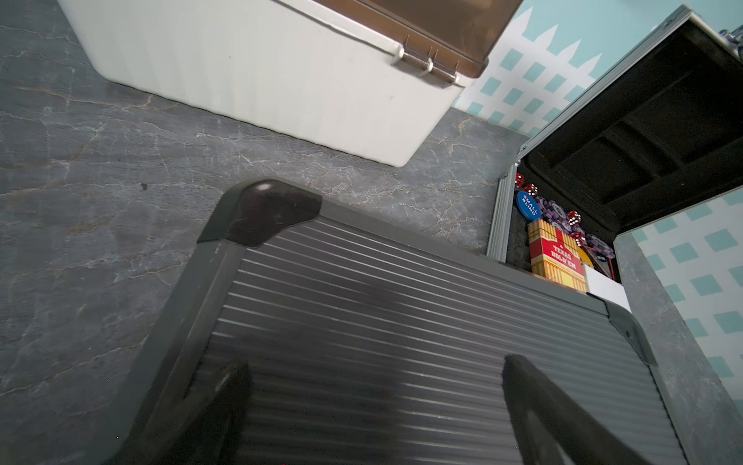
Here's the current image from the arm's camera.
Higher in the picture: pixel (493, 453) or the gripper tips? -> The gripper tips.
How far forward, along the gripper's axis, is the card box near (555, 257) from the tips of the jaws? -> 20.8cm.
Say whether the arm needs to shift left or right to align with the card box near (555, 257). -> Right.
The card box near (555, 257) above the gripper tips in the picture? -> Yes.
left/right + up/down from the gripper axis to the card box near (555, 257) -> Right by 22.4cm / down by 9.0cm.
